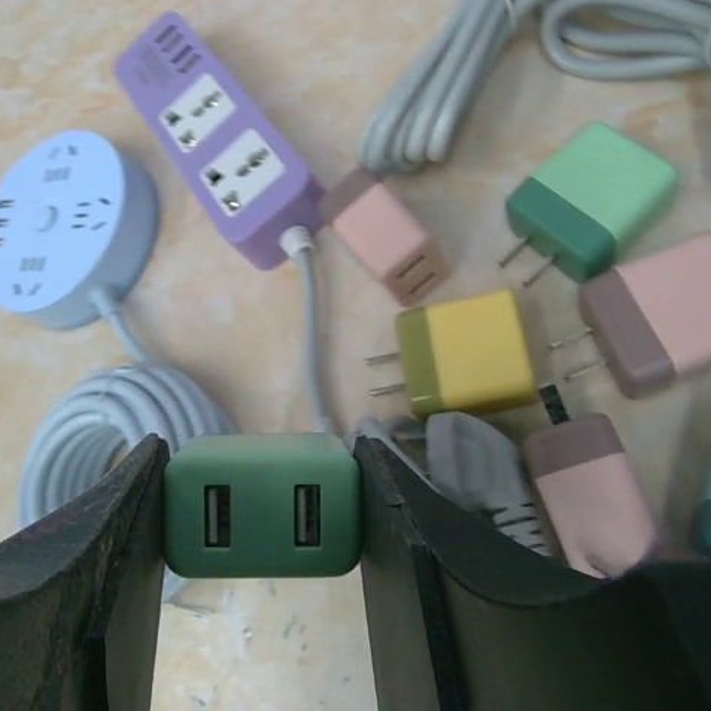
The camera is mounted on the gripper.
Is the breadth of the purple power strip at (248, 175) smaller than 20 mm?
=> no
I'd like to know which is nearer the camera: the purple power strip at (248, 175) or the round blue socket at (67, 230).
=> purple power strip
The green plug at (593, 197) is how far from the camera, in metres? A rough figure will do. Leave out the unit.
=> 0.23
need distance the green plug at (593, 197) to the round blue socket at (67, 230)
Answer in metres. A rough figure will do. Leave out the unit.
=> 0.25
